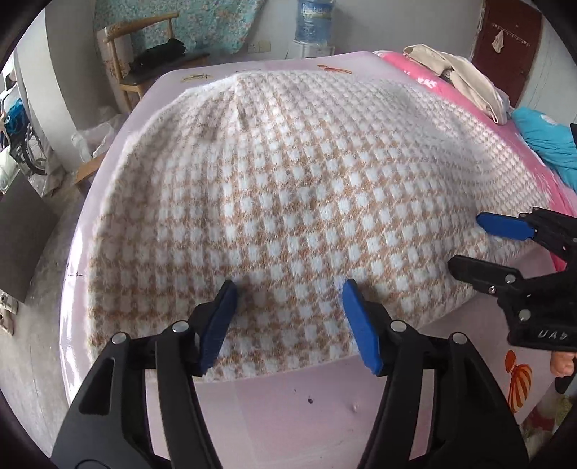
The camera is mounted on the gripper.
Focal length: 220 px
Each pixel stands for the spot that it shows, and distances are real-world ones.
point (225, 145) / point (299, 150) distance: 0.059 m
point (299, 271) or point (332, 119) in front: point (299, 271)
depth reading for point (225, 145): 0.155 m
distance from camera to point (299, 150): 0.138 m
point (349, 347) z distance from camera: 0.106 m
